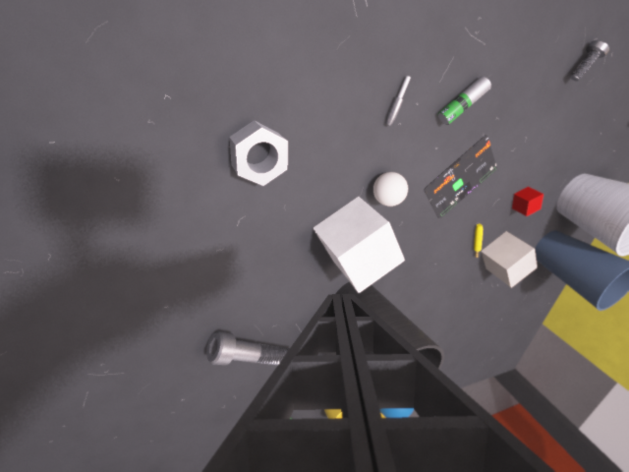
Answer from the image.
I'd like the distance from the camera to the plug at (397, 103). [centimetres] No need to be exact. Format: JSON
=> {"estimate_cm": 31}
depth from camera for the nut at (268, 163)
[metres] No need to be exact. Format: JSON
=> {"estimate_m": 0.28}
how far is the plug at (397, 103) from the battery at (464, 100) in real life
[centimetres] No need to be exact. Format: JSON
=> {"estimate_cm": 7}
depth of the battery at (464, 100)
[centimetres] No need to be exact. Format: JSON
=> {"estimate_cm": 33}
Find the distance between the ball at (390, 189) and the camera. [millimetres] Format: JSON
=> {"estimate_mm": 326}
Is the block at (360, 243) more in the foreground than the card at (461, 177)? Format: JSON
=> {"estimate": true}
